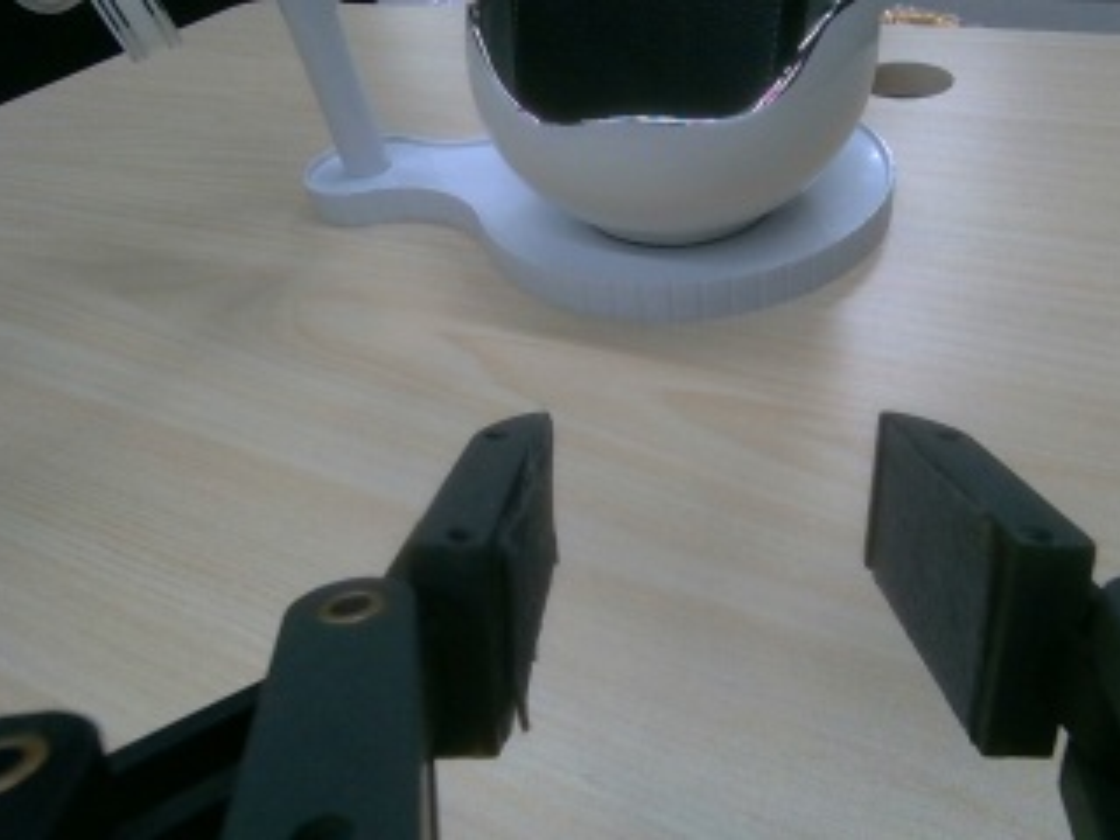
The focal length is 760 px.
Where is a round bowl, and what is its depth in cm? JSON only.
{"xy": [666, 180], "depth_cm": 22.5}
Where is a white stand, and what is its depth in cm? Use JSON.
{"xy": [390, 180], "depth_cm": 33.0}
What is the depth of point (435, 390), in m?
0.247
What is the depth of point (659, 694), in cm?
16.5
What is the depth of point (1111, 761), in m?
0.066
